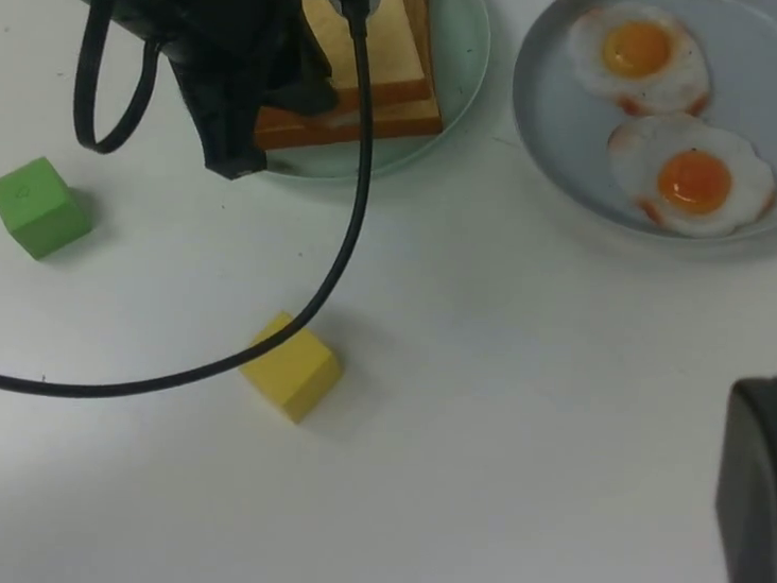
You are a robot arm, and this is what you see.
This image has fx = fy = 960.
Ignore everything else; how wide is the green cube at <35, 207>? It's about 1.5 inches across.
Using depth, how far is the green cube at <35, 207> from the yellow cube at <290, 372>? Approximately 6.6 inches.
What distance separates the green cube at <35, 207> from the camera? It's about 19.8 inches away.
